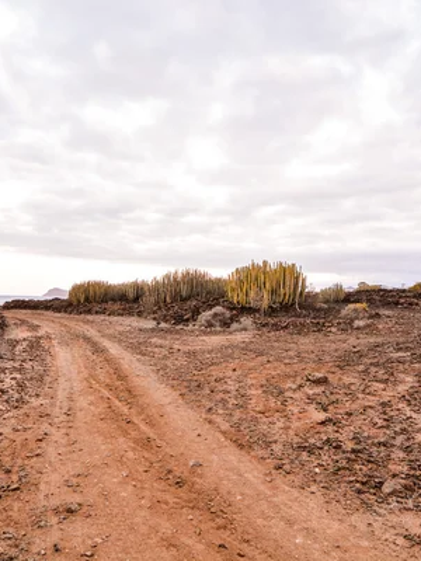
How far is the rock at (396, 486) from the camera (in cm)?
297.1
